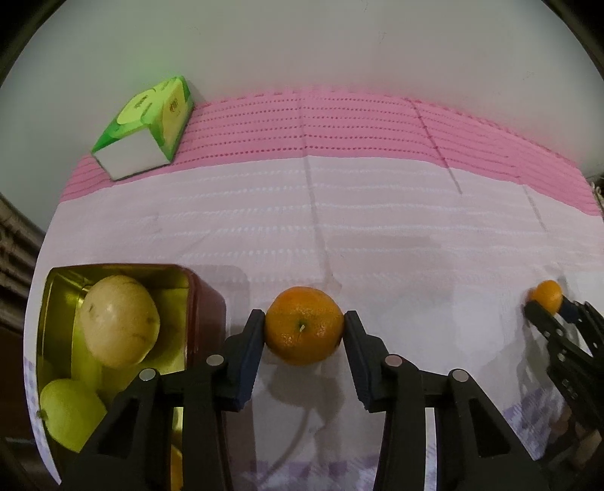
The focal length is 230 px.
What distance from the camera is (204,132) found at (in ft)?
0.774

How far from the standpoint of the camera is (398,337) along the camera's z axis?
0.452 feet

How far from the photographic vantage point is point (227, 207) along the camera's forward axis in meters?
0.185

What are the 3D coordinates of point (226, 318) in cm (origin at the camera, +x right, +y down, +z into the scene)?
(-5.1, 4.2, 14.8)

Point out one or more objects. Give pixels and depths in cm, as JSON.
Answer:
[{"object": "pale round fruit", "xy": [119, 325], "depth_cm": 10.2}, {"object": "green tissue box", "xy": [149, 127], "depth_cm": 16.7}, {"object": "tin", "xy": [204, 302], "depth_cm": 11.5}]

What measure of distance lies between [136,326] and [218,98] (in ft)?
1.016

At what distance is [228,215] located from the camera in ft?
0.596

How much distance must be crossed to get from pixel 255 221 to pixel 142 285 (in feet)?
0.326

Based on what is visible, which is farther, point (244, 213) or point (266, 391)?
point (244, 213)

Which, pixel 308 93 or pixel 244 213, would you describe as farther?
pixel 308 93

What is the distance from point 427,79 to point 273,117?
0.232m

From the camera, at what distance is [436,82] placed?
227 millimetres

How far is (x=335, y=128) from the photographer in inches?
8.90

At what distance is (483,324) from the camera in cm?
13.6

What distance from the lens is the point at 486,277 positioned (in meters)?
0.152

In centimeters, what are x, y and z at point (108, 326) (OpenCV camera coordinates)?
(-11.6, 4.2, 9.8)

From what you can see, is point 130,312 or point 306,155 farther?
point 306,155

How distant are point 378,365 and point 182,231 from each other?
175 millimetres
